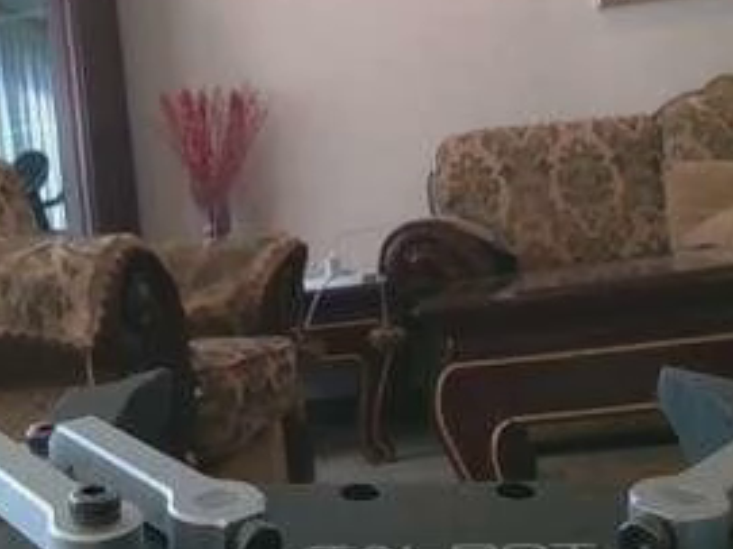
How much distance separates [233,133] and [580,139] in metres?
1.236

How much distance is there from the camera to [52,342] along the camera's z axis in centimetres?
149.1

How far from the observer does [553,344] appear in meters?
1.685

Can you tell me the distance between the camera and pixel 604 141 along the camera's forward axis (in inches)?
136.18

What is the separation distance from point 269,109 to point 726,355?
8.350ft

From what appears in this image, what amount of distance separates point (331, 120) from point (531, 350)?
91.37 inches

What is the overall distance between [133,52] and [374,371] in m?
1.719

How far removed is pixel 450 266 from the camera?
2916 millimetres

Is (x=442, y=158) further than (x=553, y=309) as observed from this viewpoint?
Yes

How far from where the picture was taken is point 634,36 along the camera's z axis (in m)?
3.706

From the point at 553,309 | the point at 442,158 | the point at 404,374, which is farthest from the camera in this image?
the point at 442,158

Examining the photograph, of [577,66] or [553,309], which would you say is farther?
[577,66]

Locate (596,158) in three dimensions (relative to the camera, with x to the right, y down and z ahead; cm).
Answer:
(74.3, -37.9, 344.7)

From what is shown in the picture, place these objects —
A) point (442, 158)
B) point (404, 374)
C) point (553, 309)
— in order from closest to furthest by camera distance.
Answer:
point (553, 309), point (404, 374), point (442, 158)

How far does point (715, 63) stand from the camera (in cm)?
366.7

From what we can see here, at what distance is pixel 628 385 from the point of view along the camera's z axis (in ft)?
5.491

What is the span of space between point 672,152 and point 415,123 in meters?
0.915

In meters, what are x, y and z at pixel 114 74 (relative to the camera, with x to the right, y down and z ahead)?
(-0.928, -0.739, 3.884)

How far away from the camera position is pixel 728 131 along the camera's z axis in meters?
3.399

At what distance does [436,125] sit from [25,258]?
245.0 centimetres

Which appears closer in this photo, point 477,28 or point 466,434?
point 466,434

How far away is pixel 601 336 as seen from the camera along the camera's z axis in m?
1.672

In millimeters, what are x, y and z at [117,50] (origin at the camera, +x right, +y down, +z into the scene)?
(-931, -840, 3927)
